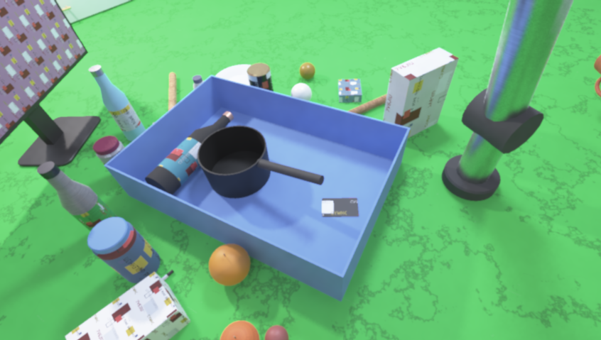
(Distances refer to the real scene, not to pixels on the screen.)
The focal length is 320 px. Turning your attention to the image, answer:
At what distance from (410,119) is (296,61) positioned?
1.809 feet

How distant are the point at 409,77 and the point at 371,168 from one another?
0.24 meters

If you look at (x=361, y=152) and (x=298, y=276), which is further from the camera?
(x=361, y=152)

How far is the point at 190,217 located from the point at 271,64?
28.24 inches

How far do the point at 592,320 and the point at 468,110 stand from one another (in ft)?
1.43

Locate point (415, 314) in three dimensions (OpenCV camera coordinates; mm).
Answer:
(215, 270, 588)

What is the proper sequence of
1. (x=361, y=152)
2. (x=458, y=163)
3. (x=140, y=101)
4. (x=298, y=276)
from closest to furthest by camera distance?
(x=298, y=276), (x=458, y=163), (x=361, y=152), (x=140, y=101)

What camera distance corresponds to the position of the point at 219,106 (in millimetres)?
1031

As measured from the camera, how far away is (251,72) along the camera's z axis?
968 mm

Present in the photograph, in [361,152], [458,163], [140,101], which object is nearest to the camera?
[458,163]

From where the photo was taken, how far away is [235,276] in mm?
606

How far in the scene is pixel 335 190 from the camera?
2.574ft

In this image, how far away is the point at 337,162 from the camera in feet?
2.77

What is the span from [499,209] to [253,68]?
77.1 cm

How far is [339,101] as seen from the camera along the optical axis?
1011 mm

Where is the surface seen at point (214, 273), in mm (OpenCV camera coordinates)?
(-165, 199, 606)

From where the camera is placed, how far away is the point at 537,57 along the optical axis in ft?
1.53

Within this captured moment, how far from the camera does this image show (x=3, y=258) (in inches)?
28.74

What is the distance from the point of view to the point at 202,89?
0.94 metres

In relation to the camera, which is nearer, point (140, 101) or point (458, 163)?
point (458, 163)

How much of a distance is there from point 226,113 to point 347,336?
2.178ft

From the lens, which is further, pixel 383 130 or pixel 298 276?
pixel 383 130

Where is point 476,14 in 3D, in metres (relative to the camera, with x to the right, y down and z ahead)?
(0.743, -0.658, 1.335)
